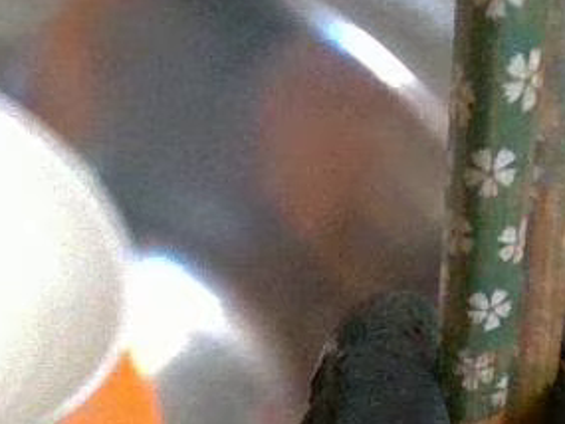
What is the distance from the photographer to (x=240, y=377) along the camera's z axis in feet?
1.16

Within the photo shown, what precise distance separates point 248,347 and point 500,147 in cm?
30.7

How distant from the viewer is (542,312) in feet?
0.23

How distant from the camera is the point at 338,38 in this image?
0.31 metres

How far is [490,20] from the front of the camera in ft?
0.21

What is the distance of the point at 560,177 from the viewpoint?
0.07 meters

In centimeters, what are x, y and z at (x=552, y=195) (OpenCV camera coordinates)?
(2.3, -0.1, 6.7)

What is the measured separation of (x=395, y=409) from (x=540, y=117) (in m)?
0.03

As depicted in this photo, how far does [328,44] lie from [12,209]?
0.13 metres

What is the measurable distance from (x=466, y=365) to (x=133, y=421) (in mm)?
242

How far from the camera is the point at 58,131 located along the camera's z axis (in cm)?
30.2

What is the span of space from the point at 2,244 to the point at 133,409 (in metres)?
0.08

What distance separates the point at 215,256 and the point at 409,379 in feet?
0.94

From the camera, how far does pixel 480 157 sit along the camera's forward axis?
6.6cm

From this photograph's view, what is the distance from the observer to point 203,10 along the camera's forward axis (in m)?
0.29

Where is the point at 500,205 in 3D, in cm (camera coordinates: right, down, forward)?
(1.8, -0.1, 6.6)

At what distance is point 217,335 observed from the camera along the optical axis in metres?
0.36

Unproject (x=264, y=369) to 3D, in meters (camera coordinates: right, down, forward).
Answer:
(-0.008, 0.071, 0.361)
